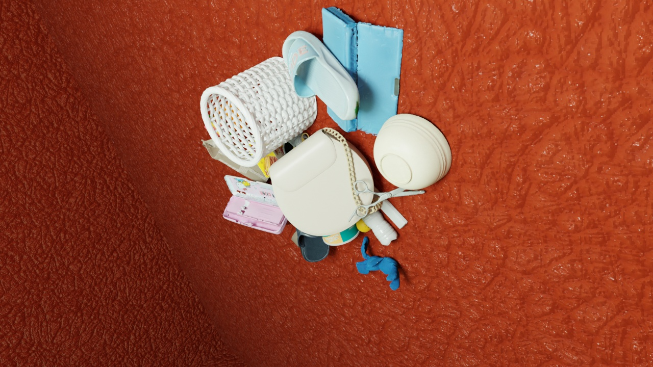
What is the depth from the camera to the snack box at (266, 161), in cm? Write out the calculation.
Edge pixels: (242, 174), (283, 145)
Real size parallel to the image plane ~ 13.1 cm
Apparent size = sqrt((283 - 242)**2 + (174 - 145)**2) = 50 px
Focal length ~ 470 px
Distance from the camera = focal length * real size / apparent size = 470 * 13.1 / 50 = 123.1 cm
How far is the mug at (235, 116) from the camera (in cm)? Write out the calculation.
Edge pixels: (218, 103), (253, 134)
Real size parallel to the image plane ~ 12.4 cm
Apparent size = sqrt((253 - 218)**2 + (134 - 103)**2) = 47 px
Distance from the camera = focal length * real size / apparent size = 470 * 12.4 / 47 = 124.0 cm
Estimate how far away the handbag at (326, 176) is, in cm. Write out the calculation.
Edge pixels: (284, 215), (363, 156)
Real size parallel to the image plane ~ 21.3 cm
Apparent size = sqrt((363 - 284)**2 + (215 - 156)**2) = 99 px
Distance from the camera = focal length * real size / apparent size = 470 * 21.3 / 99 = 101.1 cm
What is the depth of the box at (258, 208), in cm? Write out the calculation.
Edge pixels: (226, 205), (287, 221)
Real size parallel to the image plane ~ 16.8 cm
Apparent size = sqrt((287 - 226)**2 + (221 - 205)**2) = 63 px
Distance from the camera = focal length * real size / apparent size = 470 * 16.8 / 63 = 125.3 cm
